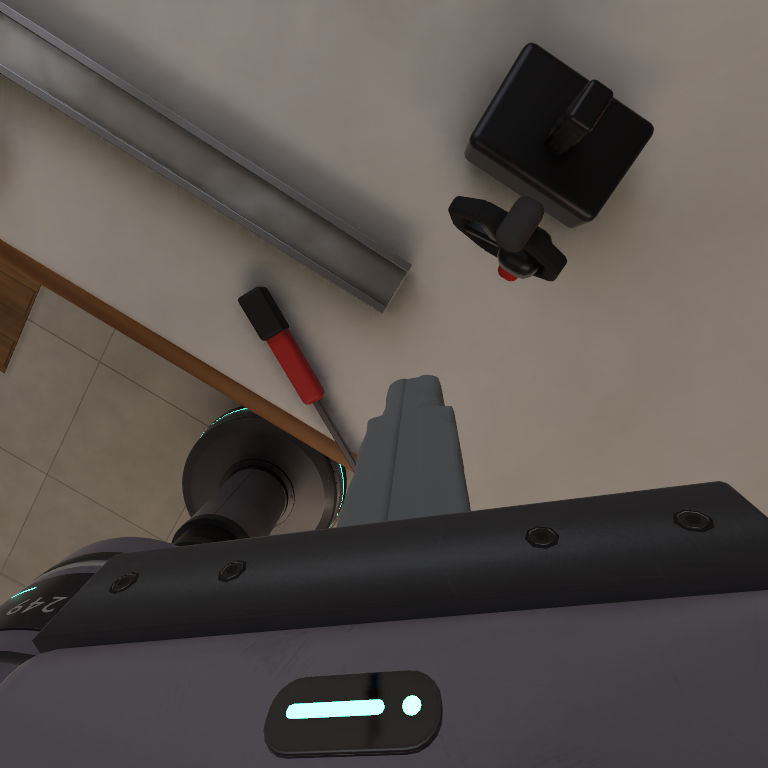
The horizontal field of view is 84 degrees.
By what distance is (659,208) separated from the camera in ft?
1.349

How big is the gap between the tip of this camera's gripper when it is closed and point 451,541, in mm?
119

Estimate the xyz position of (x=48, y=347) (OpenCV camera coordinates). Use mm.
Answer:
(-1050, -114, 1338)

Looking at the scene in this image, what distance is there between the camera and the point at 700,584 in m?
0.052

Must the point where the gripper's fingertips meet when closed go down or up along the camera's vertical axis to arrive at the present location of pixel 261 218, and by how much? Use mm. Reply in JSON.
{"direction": "up", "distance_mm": 167}

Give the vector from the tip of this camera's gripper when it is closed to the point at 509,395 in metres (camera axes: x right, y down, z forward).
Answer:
(0.119, 0.004, 0.271)

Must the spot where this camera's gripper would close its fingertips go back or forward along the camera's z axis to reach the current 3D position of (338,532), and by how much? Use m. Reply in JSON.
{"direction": "back", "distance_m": 0.110}

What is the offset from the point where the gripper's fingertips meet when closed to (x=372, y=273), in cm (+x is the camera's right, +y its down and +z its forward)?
(-2.6, -11.6, 23.0)

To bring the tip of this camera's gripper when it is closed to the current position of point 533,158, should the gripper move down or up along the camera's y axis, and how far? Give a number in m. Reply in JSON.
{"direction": "up", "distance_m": 0.197}

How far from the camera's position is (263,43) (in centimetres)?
40.1

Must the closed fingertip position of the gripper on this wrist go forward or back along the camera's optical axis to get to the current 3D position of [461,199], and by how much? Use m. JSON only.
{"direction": "forward", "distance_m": 0.099}

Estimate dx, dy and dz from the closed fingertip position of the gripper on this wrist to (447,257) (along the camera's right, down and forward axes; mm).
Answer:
(49, -136, 246)

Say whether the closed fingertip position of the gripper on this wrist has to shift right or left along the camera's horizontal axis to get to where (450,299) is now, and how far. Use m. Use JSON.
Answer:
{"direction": "right", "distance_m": 0.054}

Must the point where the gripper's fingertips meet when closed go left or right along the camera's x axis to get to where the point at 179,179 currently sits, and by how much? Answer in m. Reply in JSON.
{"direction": "left", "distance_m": 0.205}

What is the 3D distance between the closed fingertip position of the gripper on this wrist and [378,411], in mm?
285

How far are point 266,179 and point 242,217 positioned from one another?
41 millimetres

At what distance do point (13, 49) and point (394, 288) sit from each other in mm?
412

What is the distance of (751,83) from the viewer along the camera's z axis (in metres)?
0.386

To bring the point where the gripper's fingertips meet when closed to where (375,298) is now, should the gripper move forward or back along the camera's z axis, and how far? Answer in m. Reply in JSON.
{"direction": "forward", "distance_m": 0.235}
